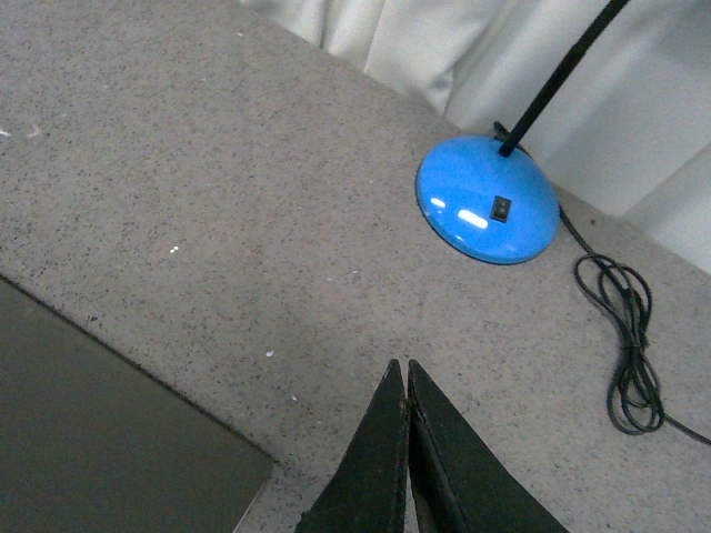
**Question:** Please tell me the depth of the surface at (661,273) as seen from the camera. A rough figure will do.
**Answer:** 0.42 m

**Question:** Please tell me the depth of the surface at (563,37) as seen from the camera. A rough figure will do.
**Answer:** 0.34 m

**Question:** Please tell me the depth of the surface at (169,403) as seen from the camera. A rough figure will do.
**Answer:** 0.27 m

